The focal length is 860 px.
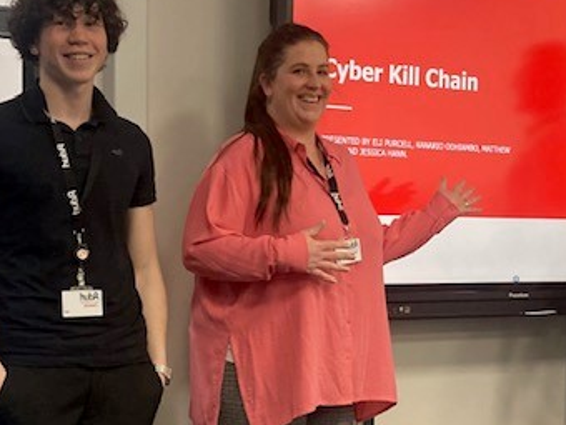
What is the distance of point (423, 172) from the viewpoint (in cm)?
273

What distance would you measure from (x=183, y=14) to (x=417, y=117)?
800mm

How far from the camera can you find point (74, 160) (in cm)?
178

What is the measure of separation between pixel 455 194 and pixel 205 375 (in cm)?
81

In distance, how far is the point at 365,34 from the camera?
8.55 feet

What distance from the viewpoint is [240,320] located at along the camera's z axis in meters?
1.99

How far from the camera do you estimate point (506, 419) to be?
299 cm

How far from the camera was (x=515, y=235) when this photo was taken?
2.89 m

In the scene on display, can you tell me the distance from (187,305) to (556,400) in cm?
147

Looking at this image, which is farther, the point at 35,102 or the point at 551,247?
the point at 551,247

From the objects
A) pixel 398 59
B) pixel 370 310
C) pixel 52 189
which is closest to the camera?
pixel 52 189

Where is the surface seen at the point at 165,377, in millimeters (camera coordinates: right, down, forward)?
(-261, 367, 1893)

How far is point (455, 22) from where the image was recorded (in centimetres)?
277

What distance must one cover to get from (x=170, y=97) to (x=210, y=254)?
0.67 metres

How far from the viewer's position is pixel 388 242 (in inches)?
90.8

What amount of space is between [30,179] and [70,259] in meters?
0.18

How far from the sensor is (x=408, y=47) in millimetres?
2685

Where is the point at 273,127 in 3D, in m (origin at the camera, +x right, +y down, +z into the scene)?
(-0.02, -0.21, 2.08)

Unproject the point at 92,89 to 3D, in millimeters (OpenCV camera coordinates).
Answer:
(-422, -273, 1883)

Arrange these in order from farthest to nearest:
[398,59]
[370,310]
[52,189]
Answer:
[398,59] > [370,310] > [52,189]

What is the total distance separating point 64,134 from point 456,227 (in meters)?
1.45

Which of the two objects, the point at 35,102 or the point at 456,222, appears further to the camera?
the point at 456,222

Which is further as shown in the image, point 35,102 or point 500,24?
point 500,24
